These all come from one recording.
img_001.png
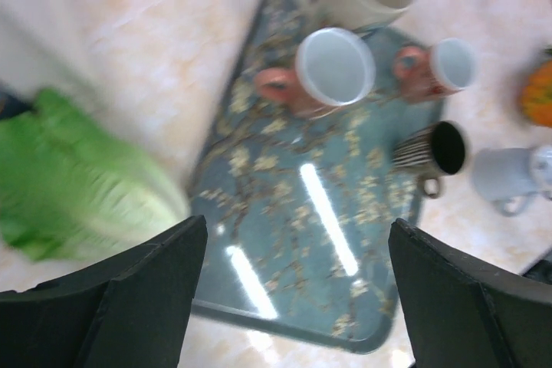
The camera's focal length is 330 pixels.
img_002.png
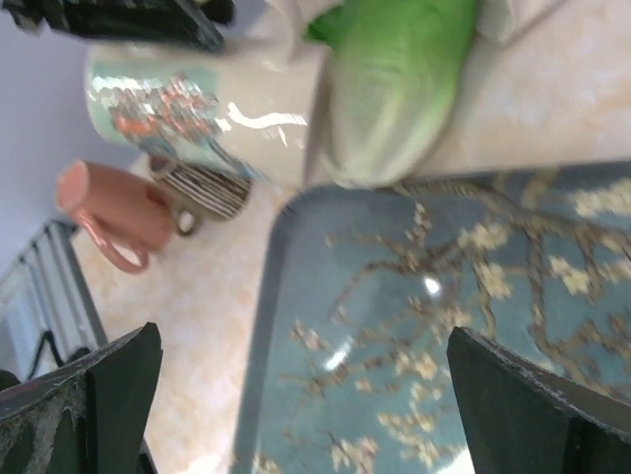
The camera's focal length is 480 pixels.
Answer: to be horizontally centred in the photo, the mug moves right.
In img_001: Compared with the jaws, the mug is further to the right in the image.
